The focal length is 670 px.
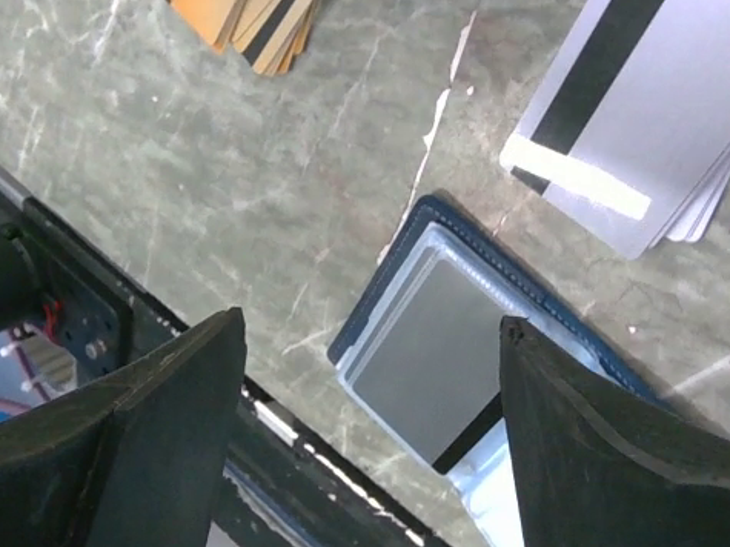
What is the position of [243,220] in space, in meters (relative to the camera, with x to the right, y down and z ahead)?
(-0.057, -0.025, 0.318)

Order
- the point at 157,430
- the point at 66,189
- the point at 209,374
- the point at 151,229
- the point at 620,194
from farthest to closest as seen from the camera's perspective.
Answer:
the point at 66,189 → the point at 151,229 → the point at 620,194 → the point at 209,374 → the point at 157,430

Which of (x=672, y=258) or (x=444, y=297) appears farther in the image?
(x=444, y=297)

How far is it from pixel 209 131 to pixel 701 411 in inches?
9.21

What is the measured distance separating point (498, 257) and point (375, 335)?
0.065 meters

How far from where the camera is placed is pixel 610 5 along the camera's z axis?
0.178 metres

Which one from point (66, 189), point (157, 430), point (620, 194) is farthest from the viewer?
point (66, 189)

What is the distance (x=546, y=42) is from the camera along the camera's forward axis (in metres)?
0.201

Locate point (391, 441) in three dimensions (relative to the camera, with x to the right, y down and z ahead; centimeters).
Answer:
(1.2, 7.7, 30.8)

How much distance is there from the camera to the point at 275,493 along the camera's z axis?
0.383 m

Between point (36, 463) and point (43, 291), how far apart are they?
410 millimetres

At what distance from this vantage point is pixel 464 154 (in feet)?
0.763

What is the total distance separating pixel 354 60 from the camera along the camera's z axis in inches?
9.74

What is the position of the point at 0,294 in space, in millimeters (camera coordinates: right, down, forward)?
(-224, 12, 418)

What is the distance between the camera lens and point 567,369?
106mm

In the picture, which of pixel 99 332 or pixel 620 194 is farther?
pixel 99 332

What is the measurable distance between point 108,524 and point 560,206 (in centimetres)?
16.5

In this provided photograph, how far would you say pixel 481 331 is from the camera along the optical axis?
0.240m

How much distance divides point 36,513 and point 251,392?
304mm

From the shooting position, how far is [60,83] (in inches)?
14.68

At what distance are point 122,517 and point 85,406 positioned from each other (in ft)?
0.055

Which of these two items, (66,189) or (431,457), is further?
(66,189)

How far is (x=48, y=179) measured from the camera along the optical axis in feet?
1.370
